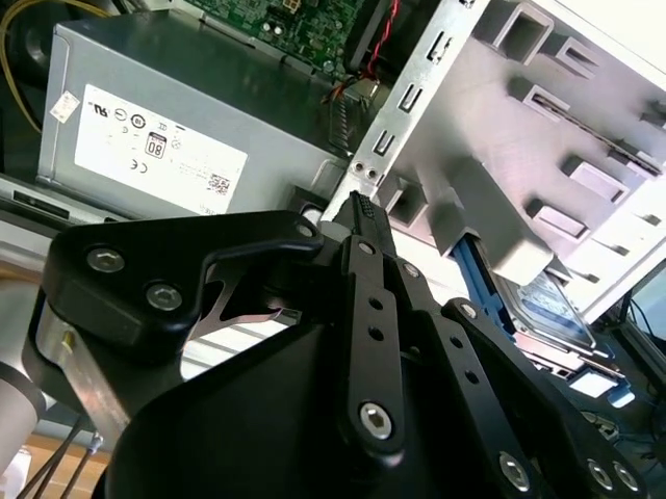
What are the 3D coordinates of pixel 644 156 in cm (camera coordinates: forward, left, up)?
(32.7, -25.1, 7.2)

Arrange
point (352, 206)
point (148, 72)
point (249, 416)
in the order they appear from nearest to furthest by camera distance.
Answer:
point (249, 416)
point (352, 206)
point (148, 72)

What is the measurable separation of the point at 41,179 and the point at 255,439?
0.21 metres

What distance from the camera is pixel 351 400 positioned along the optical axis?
6.7 centimetres

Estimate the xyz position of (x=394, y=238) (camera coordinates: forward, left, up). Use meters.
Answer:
(0.413, -0.063, 0.008)

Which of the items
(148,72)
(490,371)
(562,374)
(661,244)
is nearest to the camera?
(490,371)

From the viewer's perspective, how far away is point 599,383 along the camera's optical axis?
28.5cm

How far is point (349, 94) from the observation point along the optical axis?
0.31 metres

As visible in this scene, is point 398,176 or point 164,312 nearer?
point 164,312

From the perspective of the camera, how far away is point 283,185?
20.9 centimetres

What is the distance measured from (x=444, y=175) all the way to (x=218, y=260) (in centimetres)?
30.9

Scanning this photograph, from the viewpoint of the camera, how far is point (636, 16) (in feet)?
0.98

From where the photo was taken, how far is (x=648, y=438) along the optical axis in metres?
1.86

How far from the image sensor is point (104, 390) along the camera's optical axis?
0.07m

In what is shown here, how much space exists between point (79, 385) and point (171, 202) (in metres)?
0.15

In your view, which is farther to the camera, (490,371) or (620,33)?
(620,33)

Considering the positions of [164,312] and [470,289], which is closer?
[164,312]

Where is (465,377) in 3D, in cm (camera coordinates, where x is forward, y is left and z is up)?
(8.5, -2.8, -2.7)

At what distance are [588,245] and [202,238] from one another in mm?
428

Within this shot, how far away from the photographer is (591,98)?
326 mm

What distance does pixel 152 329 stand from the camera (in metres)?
0.07

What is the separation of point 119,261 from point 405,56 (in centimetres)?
14.5
